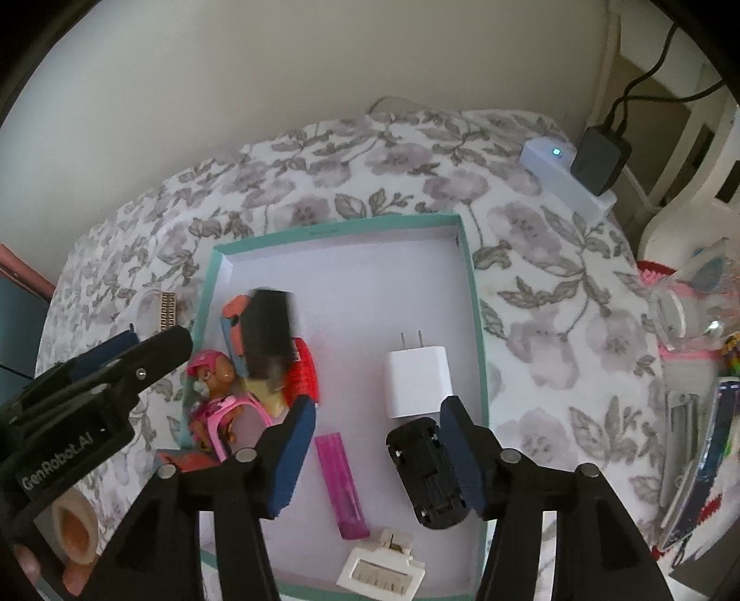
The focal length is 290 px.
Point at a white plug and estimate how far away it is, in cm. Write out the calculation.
Position in the image: (418, 381)
Edge pixels: (385, 377), (448, 369)
Span in the image = sqrt((448 - 385)**2 + (377 - 369)**2) = 64 px
True span ~ 4.0 cm
Depth = focal length * true span / span in the image = 290 * 4.0 / 64 = 18.1 cm
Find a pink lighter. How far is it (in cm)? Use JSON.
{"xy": [342, 485], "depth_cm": 17.2}
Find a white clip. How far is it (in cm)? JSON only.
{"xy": [384, 568], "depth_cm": 13.5}
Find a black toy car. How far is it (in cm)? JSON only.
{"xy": [430, 476], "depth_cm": 15.3}
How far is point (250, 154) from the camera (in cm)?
34.9
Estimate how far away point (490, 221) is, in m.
0.238
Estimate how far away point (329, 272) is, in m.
0.241
